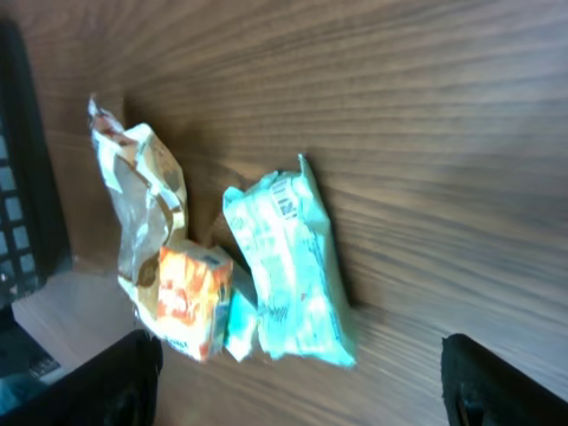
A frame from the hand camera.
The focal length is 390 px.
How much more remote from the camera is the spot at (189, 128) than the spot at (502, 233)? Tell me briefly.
Around 13.2 cm deeper.
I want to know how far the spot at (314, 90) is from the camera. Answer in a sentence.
It's about 22.1 cm away.
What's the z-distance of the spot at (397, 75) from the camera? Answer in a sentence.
It's 18.7 cm away.
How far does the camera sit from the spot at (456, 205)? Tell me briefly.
About 18.2 cm from the camera.
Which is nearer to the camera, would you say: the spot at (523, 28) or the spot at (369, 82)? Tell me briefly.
the spot at (523, 28)
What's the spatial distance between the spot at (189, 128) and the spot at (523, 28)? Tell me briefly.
Somewhere around 23.1 cm.
